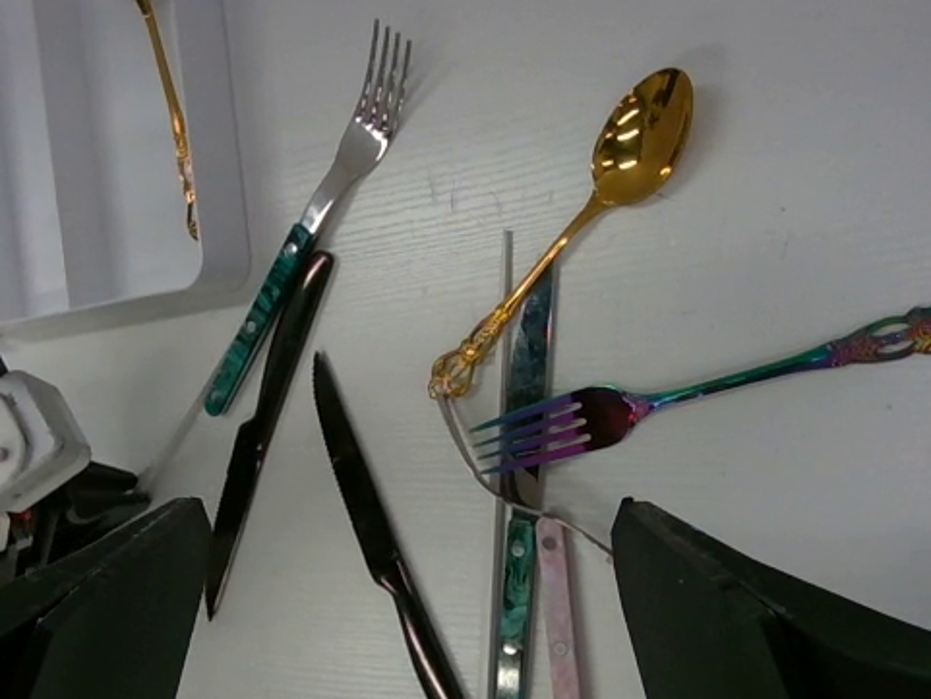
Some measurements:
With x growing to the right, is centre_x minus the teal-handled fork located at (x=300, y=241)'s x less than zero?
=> No
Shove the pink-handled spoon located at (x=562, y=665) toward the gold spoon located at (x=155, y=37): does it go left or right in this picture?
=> Left
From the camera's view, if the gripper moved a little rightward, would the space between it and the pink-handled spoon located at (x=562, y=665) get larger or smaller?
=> Smaller
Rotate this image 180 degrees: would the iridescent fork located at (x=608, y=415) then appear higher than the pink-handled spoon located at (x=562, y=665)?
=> No
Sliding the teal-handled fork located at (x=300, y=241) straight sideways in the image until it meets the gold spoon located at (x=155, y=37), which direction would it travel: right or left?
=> Left
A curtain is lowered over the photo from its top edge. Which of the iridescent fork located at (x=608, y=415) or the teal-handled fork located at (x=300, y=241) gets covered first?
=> The teal-handled fork
